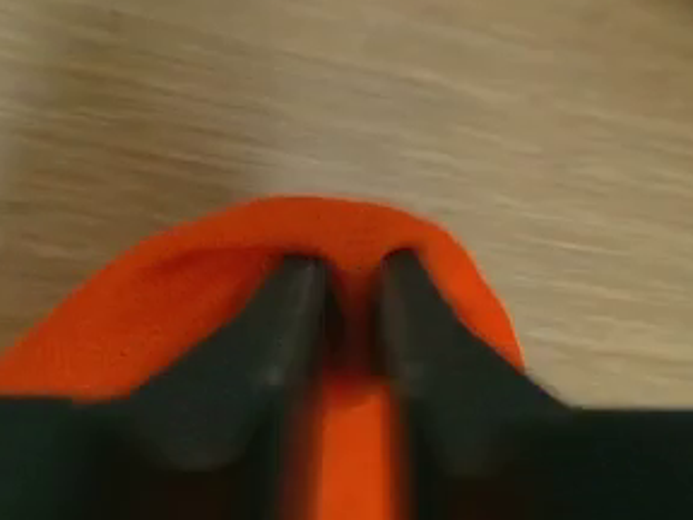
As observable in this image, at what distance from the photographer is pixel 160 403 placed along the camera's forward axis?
85 millimetres

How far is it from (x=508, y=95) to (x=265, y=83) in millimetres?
89

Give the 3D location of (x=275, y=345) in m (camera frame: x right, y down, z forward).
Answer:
(-0.007, 0.009, 0.101)

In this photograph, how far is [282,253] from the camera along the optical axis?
149 millimetres

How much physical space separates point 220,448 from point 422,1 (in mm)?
271

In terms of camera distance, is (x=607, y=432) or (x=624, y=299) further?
(x=624, y=299)

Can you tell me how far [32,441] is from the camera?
3.5cm

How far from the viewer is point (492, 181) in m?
0.340

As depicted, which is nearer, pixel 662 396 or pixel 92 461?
pixel 92 461

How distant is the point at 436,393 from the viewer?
0.284ft

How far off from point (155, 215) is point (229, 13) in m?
0.070

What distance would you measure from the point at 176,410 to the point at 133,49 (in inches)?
9.15

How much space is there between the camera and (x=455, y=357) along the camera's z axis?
0.096 m

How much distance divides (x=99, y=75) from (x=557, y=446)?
0.906ft

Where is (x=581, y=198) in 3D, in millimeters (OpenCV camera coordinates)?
(88, -23, 352)

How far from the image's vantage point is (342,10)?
0.310 meters

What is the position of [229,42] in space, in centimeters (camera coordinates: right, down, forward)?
(-3.8, -7.1, 30.2)

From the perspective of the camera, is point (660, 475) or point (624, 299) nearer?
point (660, 475)

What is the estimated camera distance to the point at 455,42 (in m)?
0.324

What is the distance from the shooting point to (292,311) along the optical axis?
0.112 meters

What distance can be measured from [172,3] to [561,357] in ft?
0.640
